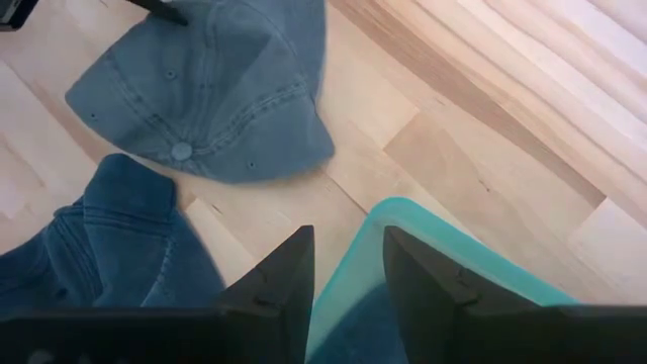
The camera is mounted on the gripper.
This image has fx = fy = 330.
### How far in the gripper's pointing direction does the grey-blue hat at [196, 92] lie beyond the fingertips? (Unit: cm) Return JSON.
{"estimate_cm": 15.4}

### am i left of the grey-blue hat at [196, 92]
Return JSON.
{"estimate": false}

